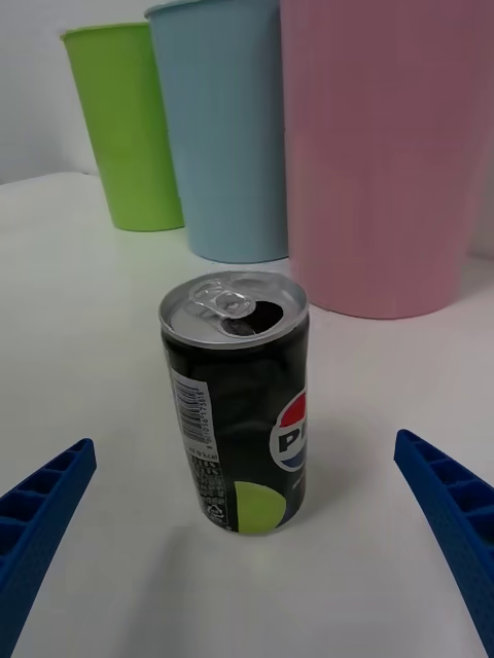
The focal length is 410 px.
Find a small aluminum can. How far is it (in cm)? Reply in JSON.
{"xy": [237, 362], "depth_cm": 12.7}
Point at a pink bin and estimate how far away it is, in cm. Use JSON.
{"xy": [388, 136], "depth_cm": 24.9}
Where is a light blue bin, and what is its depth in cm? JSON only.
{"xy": [221, 87], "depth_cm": 33.6}
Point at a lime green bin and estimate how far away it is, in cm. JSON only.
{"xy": [117, 83], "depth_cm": 43.7}
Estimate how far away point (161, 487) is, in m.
0.201
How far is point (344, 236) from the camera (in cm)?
29.5
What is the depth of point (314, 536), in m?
0.175
